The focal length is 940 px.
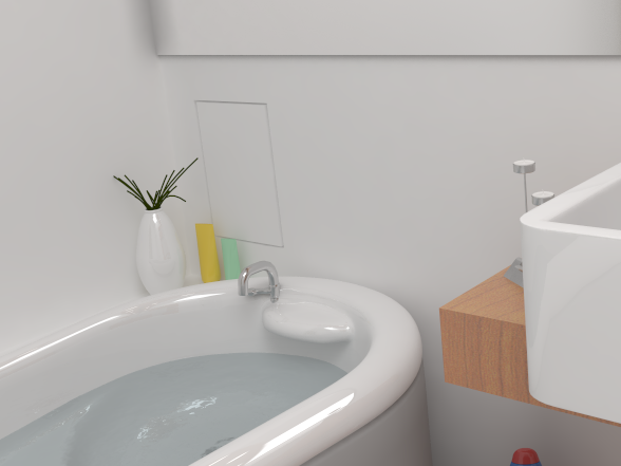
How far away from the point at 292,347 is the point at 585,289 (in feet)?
3.51

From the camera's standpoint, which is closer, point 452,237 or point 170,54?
point 452,237

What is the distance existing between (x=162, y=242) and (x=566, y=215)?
1264mm

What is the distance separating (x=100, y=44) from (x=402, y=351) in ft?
3.35

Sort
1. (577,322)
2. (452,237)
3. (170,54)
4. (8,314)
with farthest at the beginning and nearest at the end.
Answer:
1. (170,54)
2. (8,314)
3. (452,237)
4. (577,322)

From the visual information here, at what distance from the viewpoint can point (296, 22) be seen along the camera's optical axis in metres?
1.92

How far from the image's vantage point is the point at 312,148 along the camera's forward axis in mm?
2002

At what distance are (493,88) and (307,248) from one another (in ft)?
2.07

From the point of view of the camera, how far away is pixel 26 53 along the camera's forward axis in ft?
6.60

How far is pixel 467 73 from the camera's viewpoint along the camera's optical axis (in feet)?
5.51

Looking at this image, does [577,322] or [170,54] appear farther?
[170,54]

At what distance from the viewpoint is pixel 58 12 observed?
6.73ft

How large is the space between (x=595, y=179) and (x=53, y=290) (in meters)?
1.33

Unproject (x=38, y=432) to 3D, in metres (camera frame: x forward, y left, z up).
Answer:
(1.79, 0.49, -0.36)

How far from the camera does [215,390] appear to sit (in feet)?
6.18

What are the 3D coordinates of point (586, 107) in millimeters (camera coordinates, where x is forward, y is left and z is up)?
(1537, -465, 211)

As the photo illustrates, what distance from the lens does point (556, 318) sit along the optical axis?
1048 mm

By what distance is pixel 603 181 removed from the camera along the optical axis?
1.19m

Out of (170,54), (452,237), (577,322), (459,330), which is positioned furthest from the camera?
(170,54)

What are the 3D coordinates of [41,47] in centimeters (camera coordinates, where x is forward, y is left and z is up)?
(203, 57, 40)

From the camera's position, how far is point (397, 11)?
1737mm

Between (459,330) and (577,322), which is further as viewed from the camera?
(459,330)

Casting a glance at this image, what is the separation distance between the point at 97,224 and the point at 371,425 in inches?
37.1
